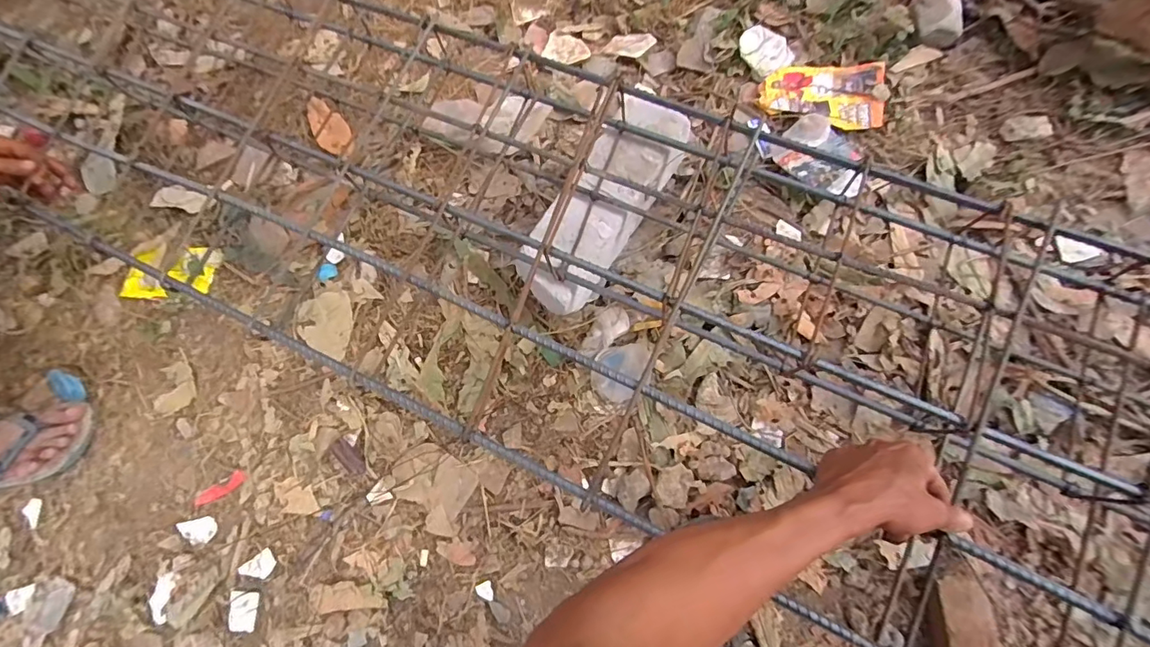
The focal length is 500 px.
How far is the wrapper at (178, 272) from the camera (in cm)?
83.3
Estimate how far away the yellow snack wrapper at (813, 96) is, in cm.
79.3
